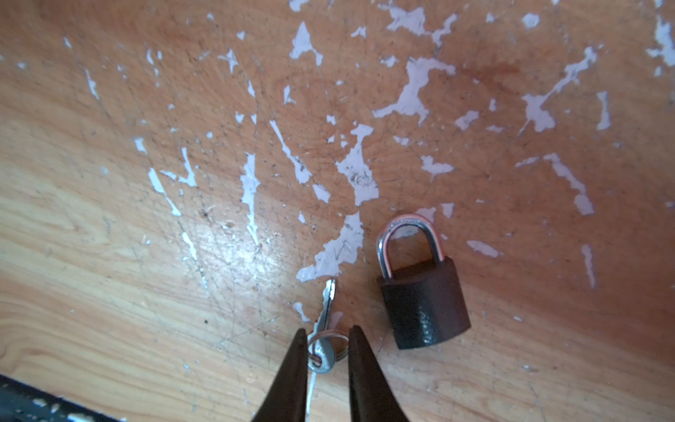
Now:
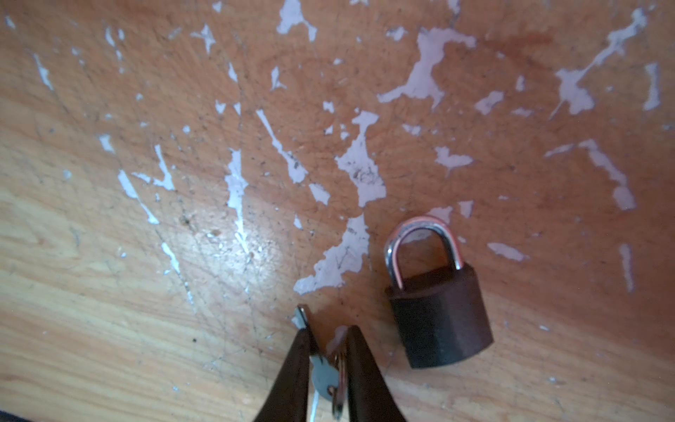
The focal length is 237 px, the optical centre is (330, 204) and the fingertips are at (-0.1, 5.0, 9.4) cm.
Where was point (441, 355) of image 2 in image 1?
[424, 336]
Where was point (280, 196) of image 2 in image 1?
[287, 194]
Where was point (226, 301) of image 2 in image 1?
[236, 286]
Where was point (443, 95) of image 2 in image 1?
[428, 112]
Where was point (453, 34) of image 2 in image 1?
[436, 63]
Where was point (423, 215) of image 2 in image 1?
[410, 214]
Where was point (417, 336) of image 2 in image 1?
[403, 319]
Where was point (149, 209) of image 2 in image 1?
[173, 203]
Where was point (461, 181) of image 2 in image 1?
[443, 186]
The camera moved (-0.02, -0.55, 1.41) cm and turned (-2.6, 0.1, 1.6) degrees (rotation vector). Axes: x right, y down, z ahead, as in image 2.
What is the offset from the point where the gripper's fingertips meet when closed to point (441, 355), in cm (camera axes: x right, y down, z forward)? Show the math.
Same point in image 1: (424, 336)
Lens distortion: small
Corrected for the turn = (424, 336) rotated by (2.6, -0.1, -1.6) degrees = (425, 320)
Parallax in y = 320 − 355 = -35 px
Pixels from centre = 320 − 204 = 116 px
Depth = (focal length × move down − pixels from centre × move ahead) ÷ parallax = (237 × (-0.55) − 116 × 1.41) ÷ (-35) = (-130.35 − 163.56) ÷ (-35) = -293.91 ÷ (-35) = 8.4 cm
Right of the camera ≈ 3.9 cm
Down from the camera ≈ 5.0 cm
From the fingertips = (right, down, depth) − fingertips = (3.9, 5.0, 8.4) − (-0.1, 5.0, 9.4) = (4.0, 0.0, -1.0) cm
Between the fingers? maybe
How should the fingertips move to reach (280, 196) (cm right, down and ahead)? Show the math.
Same point in image 1: (287, 194)
Lens distortion: small
Corrected for the turn = (287, 194) rotated by (2.6, -0.1, -1.6) degrees = (286, 184)
Parallax in y = 184 − 196 = -12 px
Pixels from centre = 184 − 204 = -20 px
Depth = (focal length × move down − pixels from centre × move ahead) ÷ parallax = (237 × (-0.55) − (-20) × 1.41) ÷ (-12) = (-130.35 − (-28.2)) ÷ (-12) = -102.15 ÷ (-12) = 8.5 cm
Right of the camera = (x − centre x) × depth ÷ focal length = (280 − 330) × 8.5 ÷ 237 = -1.8 cm
Down from the camera = (y − centre y) × depth ÷ focal length = (196 − 204) × 8.5 ÷ 237 = -0.3 cm
From the fingertips = (right, down, depth) − fingertips = (-1.8, -0.3, 8.5) − (-0.1, 5.0, 9.4) = (-1.7, -5.3, -0.9) cm
Between the fingers? no
